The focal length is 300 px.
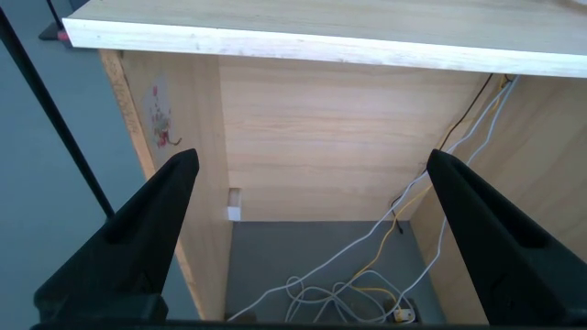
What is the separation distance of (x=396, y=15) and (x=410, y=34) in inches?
1.61

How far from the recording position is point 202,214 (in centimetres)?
57.6

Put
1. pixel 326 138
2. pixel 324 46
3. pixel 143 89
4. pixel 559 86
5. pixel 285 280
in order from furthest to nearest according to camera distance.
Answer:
pixel 285 280, pixel 326 138, pixel 559 86, pixel 143 89, pixel 324 46

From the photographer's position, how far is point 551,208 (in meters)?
0.713

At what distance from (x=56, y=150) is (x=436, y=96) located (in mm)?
1438

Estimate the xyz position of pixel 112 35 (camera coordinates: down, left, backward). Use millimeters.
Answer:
(-84, 109, -182)

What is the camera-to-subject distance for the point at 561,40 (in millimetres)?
223

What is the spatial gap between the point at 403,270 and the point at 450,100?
0.660 meters

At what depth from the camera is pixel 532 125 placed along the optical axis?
0.753 meters

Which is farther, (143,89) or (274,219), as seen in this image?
(274,219)

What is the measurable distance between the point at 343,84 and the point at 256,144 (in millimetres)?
316

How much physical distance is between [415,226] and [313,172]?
54.0cm

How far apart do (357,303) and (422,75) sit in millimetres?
791

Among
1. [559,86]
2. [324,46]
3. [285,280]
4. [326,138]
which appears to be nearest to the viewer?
[324,46]

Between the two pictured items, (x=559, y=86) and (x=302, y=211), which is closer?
(x=559, y=86)

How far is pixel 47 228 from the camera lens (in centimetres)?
107.5

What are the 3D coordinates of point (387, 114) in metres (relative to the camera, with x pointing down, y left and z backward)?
(-0.176, -0.283, -0.898)

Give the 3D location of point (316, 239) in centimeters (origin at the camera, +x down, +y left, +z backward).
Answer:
(26.5, -9.8, -120.9)

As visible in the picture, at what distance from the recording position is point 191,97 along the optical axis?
463mm

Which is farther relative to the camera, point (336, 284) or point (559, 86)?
point (336, 284)

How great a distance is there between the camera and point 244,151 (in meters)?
0.952

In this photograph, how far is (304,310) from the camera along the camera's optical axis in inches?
41.51

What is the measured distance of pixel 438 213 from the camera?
3.656 ft
